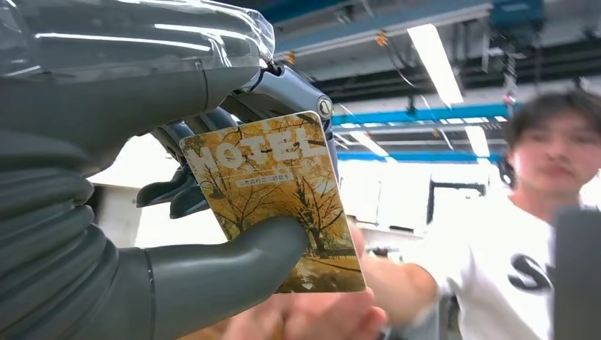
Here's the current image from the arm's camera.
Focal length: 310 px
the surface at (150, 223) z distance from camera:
49.0 centimetres
